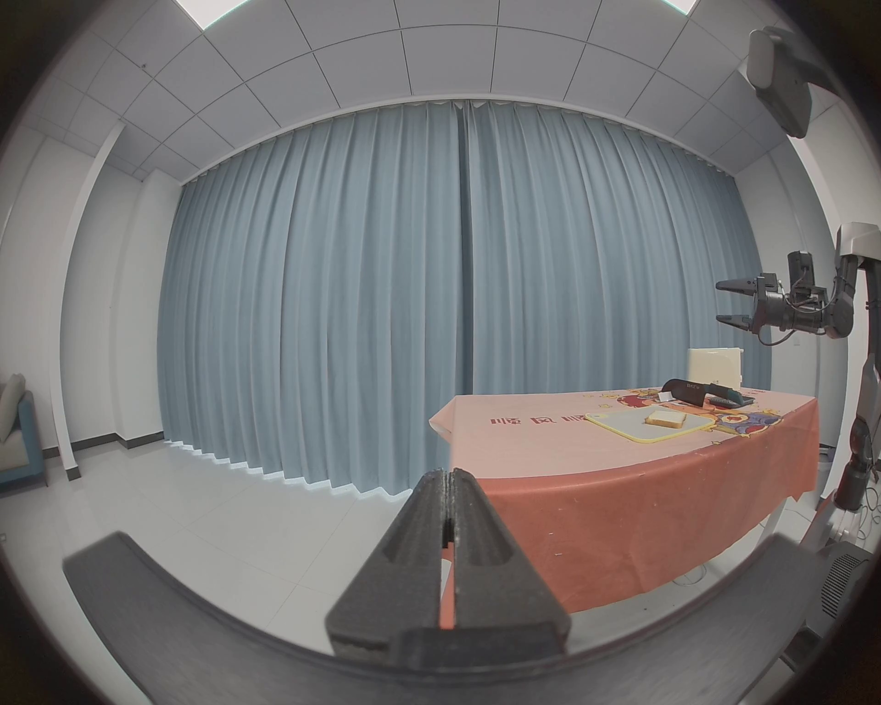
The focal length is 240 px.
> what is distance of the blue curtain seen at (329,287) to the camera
1347 mm.
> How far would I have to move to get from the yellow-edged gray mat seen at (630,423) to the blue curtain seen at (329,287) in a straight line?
1522 mm.
